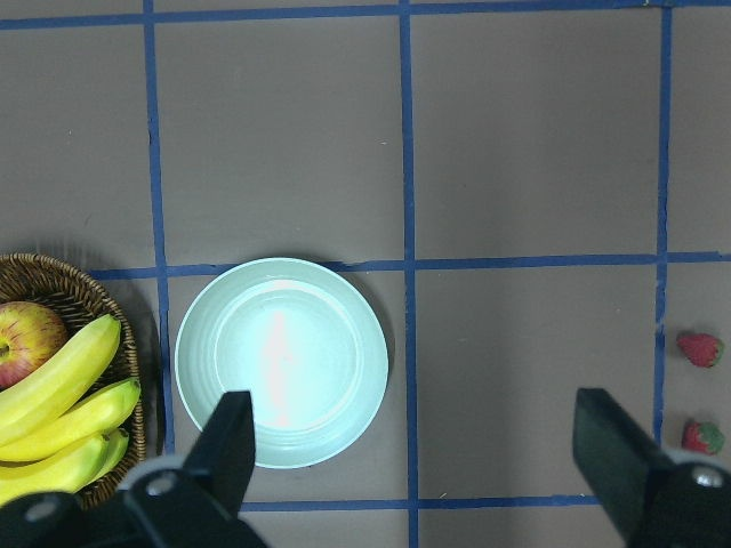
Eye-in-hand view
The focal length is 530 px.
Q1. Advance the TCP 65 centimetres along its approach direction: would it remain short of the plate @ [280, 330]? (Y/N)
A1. N

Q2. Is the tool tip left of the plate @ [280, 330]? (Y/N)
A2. N

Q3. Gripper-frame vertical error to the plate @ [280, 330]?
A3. 8.9 centimetres down

